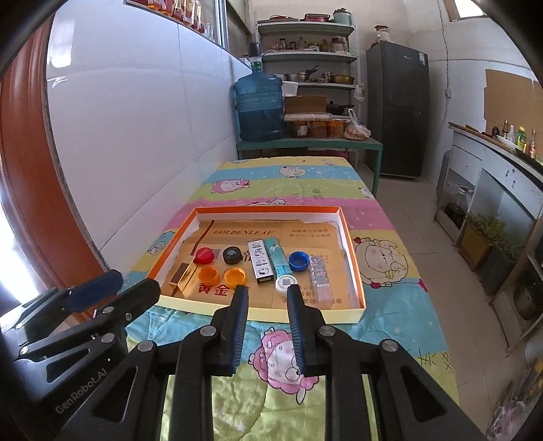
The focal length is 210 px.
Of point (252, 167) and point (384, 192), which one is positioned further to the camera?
point (384, 192)

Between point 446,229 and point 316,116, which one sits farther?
point 446,229

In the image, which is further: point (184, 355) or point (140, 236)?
point (140, 236)

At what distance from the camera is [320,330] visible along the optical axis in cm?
7.9

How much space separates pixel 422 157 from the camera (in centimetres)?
167.9

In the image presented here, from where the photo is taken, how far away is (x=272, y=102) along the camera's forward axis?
95.0cm

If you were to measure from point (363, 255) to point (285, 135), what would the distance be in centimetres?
97.4

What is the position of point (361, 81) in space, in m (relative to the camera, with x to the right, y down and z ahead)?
(0.931, -1.560, 1.503)

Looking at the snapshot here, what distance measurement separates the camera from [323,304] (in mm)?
242

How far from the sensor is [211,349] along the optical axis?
0.233ft

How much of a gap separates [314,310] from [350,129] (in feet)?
3.874

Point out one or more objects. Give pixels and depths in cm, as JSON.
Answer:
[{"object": "white box", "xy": [260, 261], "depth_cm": 30.7}, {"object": "cartoon-print cloth", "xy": [383, 217], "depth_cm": 40.8}, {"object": "orange-rimmed tray", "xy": [353, 257], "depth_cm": 27.9}]

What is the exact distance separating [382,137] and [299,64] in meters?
1.198

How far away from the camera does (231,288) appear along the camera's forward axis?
0.940 ft

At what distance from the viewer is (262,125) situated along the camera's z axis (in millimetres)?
1029

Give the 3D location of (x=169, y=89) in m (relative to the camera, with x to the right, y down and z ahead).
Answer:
(-0.262, -0.386, 0.397)

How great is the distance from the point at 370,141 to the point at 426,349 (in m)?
1.128

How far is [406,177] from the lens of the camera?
6.214 feet
